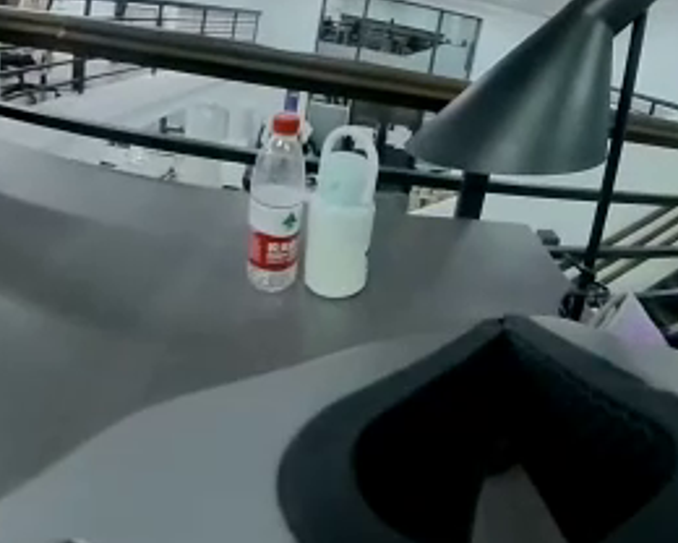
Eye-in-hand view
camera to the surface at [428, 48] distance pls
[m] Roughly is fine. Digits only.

5.6

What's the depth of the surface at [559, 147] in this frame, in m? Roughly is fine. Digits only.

0.2

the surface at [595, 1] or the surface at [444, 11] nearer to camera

surface at [595, 1]

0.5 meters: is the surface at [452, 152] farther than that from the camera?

No.

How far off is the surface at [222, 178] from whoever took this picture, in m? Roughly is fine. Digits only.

4.4

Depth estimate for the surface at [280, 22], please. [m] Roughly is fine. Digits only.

5.7

